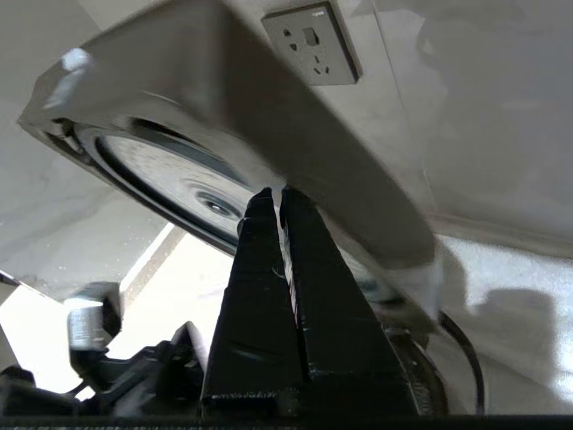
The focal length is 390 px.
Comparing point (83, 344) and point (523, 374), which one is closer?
point (83, 344)

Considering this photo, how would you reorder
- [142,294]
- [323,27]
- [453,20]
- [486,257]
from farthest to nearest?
[142,294] > [486,257] > [323,27] > [453,20]

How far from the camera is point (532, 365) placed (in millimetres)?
398

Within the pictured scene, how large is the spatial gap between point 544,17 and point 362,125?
218 mm

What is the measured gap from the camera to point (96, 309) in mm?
294

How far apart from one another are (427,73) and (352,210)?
254 millimetres

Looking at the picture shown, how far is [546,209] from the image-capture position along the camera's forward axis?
0.422 m

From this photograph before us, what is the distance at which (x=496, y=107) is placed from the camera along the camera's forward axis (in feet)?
1.139

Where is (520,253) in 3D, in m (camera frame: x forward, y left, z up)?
(0.464, -0.269, -0.045)

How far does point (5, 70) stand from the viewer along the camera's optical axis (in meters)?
0.550

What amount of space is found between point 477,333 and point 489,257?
0.096 m

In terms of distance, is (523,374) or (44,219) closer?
(523,374)

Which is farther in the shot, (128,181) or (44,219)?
(44,219)

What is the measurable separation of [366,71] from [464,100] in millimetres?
97

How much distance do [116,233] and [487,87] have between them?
2.186ft

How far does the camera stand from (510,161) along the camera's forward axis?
0.392 metres

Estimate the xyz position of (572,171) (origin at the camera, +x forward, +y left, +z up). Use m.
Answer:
(0.361, -0.253, 0.038)

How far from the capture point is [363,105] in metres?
0.439

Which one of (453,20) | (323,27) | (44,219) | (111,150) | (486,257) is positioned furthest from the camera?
(44,219)

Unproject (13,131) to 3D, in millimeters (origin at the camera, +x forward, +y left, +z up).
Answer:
(572, 438, 135)

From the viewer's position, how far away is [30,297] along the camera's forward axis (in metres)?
1.006

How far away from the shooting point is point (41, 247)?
643 mm

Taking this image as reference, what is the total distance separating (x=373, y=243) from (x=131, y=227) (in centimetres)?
68.7
